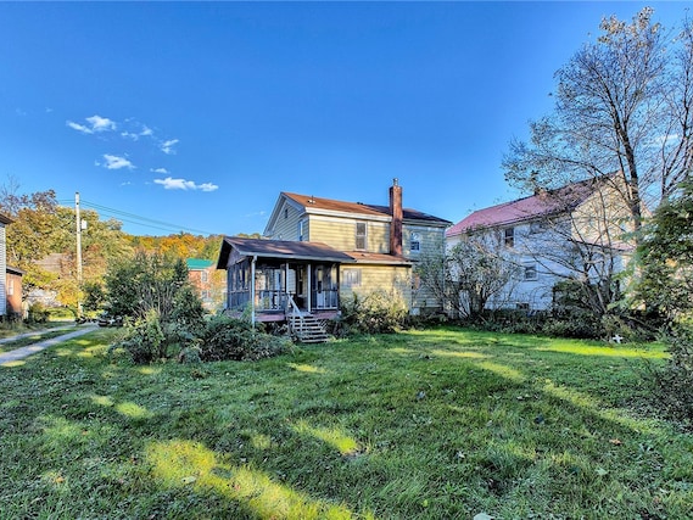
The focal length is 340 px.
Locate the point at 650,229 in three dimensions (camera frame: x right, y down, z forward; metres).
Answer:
(3.22, -0.32, 3.70)

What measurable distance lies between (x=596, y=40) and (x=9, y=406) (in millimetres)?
17898

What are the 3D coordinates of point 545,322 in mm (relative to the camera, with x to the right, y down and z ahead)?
(8613, 2712, 15052)

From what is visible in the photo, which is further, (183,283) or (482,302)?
(482,302)

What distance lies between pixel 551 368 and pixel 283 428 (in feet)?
18.5

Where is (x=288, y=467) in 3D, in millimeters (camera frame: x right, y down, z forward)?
(-538, 1894, 3094)

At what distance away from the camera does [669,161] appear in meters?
11.7

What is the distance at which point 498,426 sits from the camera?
396 cm

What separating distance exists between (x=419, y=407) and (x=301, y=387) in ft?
6.95

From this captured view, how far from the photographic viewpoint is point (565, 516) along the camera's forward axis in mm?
2382

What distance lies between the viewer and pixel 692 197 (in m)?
3.47

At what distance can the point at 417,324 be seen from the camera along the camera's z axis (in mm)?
16695

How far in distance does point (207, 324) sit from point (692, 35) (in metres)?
16.9

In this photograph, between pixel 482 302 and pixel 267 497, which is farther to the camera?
pixel 482 302

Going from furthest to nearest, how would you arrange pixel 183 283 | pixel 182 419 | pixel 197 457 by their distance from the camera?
pixel 183 283
pixel 182 419
pixel 197 457

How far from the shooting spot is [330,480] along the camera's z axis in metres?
2.86

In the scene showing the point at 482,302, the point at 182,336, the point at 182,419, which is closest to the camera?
the point at 182,419

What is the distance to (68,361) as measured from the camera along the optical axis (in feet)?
26.3

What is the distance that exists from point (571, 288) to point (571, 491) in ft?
48.3

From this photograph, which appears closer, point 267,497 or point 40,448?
point 267,497

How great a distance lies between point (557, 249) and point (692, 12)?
8.11 m

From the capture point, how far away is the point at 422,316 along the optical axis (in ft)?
58.4

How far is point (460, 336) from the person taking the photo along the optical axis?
531 inches
